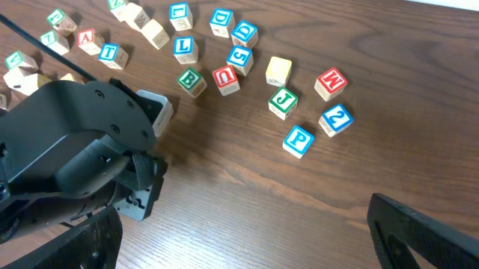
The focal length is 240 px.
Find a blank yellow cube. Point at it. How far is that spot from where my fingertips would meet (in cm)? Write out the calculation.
Where the fingertips would meet: at (236, 222), depth ≈ 9.5 cm
Blank yellow cube: at (278, 71), depth ≈ 34.5 cm
Ahead = object depth - fingertip depth = 34.5 - 9.5 = 25.0 cm
Right of the fingertips ≈ 5.9 cm
Down from the fingertips ≈ -12.3 cm
Straight-line distance = √(ahead² + right² + down²) = √(25.0² + 5.9² + (-12.3)²) = 28.5 cm
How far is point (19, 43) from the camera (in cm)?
48.1
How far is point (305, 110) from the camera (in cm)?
35.5
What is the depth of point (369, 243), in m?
0.300
